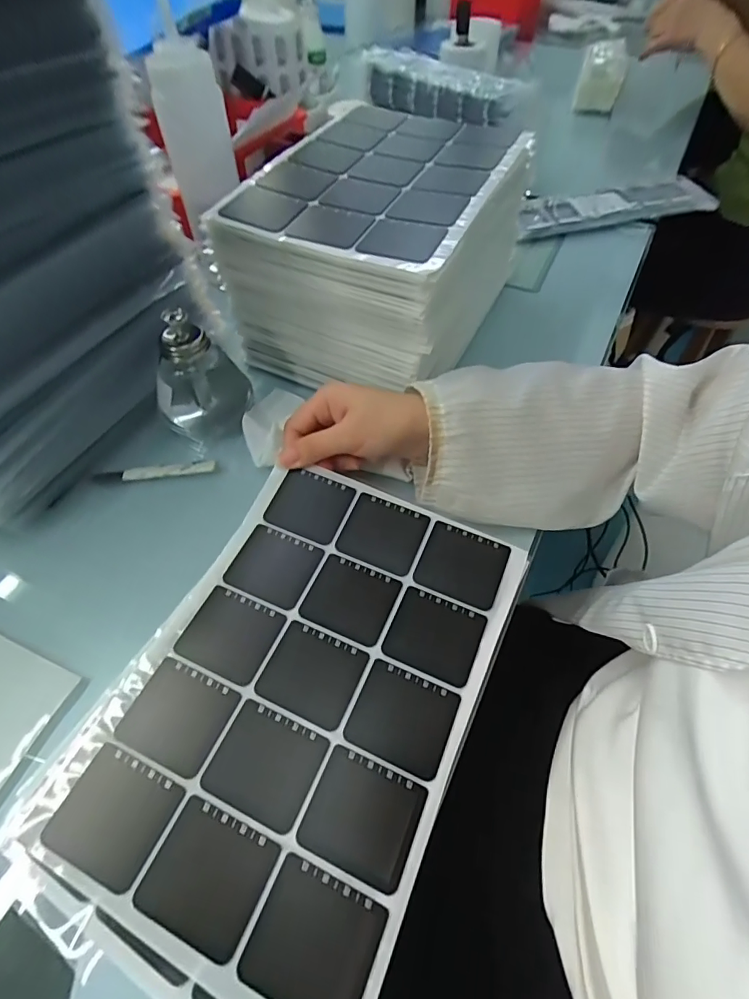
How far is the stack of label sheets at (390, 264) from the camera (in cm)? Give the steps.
Opposite edges: (206, 227), (518, 227)
Real size ≈ 31.2 cm
Size in the image = 518 - 206 = 312 px
Focal length ≈ 480 px
Depth = focal length × real size / size in the image = 480 × 31.2 / 312 = 48.0 cm
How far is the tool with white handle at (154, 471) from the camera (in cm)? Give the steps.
Opposite edges: (92, 479), (217, 467)
Real size ≈ 10.7 cm
Size in the image = √((217 - 92)² + (479 - 467)²) = 126 px
Depth = focal length × real size / size in the image = 480 × 10.7 / 126 = 40.8 cm
